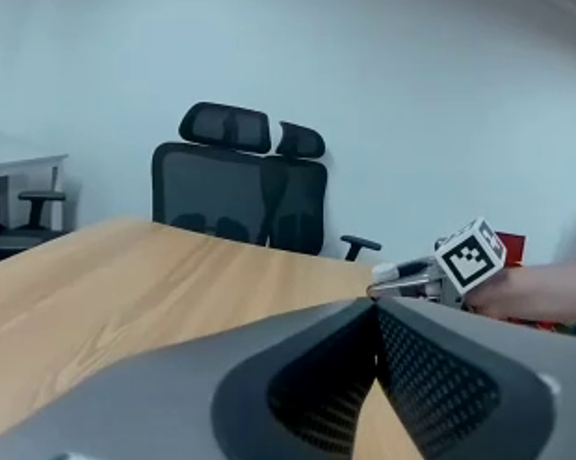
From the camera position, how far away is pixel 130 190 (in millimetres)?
1605

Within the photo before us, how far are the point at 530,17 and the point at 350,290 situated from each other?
1.78 meters

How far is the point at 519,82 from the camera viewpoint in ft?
3.40

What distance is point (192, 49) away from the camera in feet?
4.29

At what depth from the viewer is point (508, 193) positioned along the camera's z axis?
4.137 feet

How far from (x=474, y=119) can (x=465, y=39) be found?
0.45 meters

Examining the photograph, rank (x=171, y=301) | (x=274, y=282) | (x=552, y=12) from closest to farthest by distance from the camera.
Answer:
1. (x=171, y=301)
2. (x=274, y=282)
3. (x=552, y=12)

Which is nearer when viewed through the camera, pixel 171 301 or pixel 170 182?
pixel 171 301

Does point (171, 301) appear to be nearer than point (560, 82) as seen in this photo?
Yes

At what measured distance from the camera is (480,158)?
1.23m

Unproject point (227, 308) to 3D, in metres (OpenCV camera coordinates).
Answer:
(-0.120, 0.154, 0.581)

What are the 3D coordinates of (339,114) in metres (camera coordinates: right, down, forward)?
(0.230, -0.568, 1.292)

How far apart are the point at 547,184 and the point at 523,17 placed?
1053mm

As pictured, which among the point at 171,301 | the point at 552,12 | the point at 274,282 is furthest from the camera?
the point at 552,12

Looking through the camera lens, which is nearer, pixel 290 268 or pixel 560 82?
pixel 290 268

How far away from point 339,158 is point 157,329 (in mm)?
1123

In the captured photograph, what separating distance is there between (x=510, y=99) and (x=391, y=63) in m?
0.72

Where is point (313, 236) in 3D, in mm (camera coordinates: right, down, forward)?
(119, 33, 1393)

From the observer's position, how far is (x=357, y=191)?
4.616 ft

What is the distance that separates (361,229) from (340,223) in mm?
114

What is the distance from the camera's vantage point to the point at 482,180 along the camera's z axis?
1.27 metres

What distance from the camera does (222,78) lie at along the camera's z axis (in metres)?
1.33

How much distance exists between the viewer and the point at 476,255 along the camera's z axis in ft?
0.90
